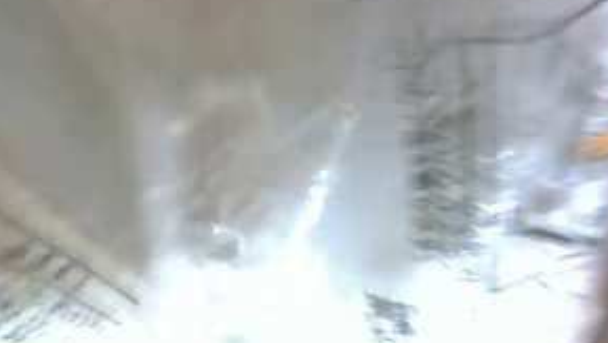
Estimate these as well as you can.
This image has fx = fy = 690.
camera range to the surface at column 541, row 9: 0.11 meters.
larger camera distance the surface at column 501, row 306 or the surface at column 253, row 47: The surface at column 501, row 306.
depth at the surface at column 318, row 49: 0.10 meters.
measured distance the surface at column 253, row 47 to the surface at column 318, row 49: 0.01 meters.
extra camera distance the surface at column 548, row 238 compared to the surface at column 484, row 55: 0.03 meters.
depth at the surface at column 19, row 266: 0.12 meters.
